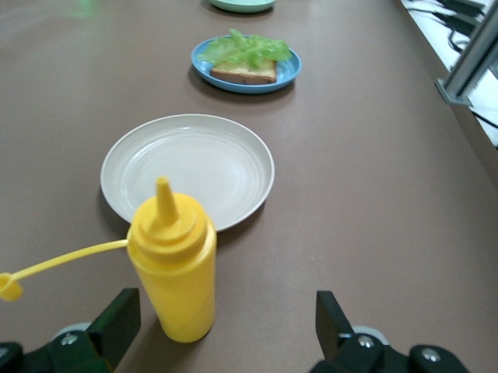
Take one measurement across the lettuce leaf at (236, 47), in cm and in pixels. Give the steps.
Physical size ~ 14.9 cm
Edges: (207, 46), (289, 51)
Size in pixels = sqrt((289 - 207)**2 + (51 - 46)**2) = 82 px
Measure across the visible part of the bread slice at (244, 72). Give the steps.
Physical size ~ 11.1 cm
Edges: (211, 72), (275, 72)
Size in pixels = 275 - 211 = 64 px
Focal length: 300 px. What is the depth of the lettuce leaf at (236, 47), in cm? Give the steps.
Distance = focal length * physical size / size in pixels = 300 * 14.9 / 82 = 54.5 cm
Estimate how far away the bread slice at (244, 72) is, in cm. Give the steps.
Distance = focal length * physical size / size in pixels = 300 * 11.1 / 64 = 52.0 cm
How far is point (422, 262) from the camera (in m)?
0.320
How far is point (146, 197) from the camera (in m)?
0.341
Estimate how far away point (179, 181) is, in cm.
36.3
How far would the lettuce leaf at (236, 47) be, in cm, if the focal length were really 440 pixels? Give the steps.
Distance = focal length * physical size / size in pixels = 440 * 14.9 / 82 = 80.0 cm
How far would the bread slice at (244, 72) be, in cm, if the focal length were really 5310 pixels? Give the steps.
Distance = focal length * physical size / size in pixels = 5310 * 11.1 / 64 = 921.0 cm
